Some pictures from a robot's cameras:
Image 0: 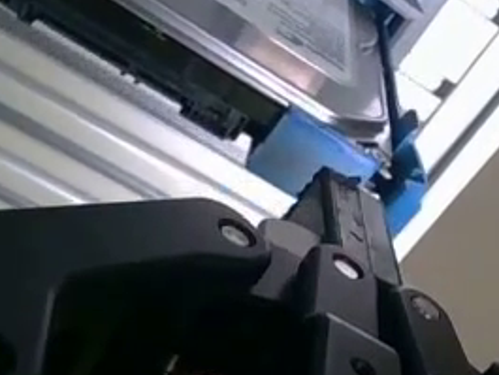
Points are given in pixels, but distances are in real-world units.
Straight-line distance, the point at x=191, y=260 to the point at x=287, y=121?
about 84 millimeters

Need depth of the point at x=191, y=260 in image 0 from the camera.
about 96 millimeters

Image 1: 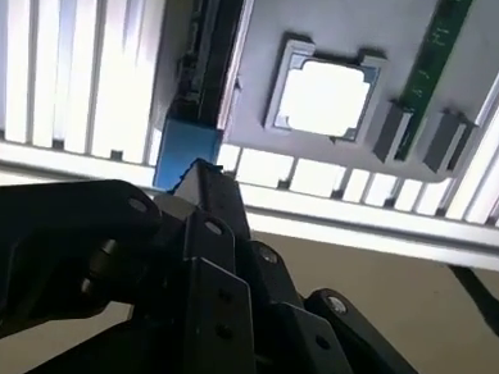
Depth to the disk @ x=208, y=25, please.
about 165 millimeters

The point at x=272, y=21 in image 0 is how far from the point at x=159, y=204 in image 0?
about 109 millimeters

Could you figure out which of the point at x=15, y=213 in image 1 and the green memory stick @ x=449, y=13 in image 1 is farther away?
the green memory stick @ x=449, y=13 in image 1

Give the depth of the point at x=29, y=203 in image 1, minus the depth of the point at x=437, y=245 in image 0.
-1232 millimeters

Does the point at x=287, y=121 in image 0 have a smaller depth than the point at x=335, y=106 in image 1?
yes

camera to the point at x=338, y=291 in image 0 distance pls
about 106 millimeters

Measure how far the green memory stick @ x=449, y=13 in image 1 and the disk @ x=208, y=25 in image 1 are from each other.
about 193 millimeters

